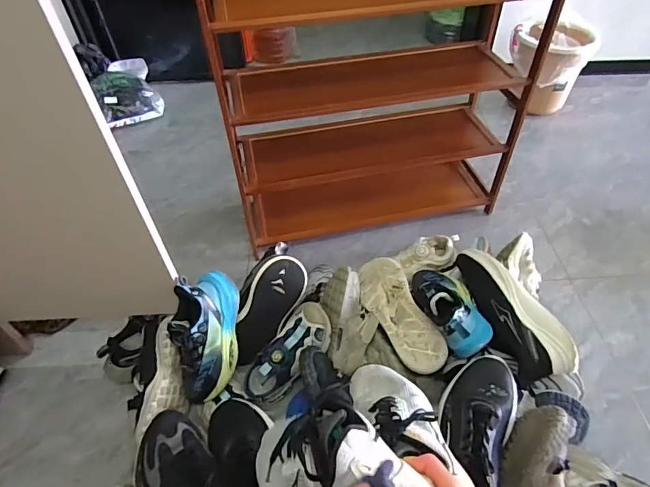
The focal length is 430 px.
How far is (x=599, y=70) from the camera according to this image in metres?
1.767

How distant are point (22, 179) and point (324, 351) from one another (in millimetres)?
726

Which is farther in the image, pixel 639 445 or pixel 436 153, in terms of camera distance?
pixel 436 153

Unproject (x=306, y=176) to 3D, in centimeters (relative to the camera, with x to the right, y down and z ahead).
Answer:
(-5.0, -18.3, 115.1)

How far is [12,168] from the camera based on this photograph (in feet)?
2.897

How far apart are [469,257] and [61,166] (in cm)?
92.2

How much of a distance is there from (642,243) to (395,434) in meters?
0.940

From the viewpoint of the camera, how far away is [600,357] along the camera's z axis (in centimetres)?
89.6

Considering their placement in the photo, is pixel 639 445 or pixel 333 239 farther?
pixel 333 239

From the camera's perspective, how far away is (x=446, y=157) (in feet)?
3.677

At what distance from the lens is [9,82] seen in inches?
33.23

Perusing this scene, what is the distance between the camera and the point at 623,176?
4.220 feet

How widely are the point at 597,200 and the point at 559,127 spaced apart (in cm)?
31.7

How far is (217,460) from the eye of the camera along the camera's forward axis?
682 millimetres

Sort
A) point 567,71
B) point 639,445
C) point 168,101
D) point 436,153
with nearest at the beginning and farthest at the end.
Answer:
point 639,445, point 436,153, point 567,71, point 168,101

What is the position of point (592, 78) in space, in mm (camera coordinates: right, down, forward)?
(1070, -660, 1637)

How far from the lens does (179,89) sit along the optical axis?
1632 millimetres

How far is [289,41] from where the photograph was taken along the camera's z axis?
1717 mm

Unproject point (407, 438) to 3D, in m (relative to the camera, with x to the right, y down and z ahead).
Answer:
(0.110, 0.256, 0.580)

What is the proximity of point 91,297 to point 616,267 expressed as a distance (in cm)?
130.1

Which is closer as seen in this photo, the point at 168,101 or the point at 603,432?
the point at 603,432

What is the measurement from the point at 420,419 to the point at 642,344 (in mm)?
611

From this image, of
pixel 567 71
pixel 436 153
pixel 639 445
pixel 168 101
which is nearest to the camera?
pixel 639 445
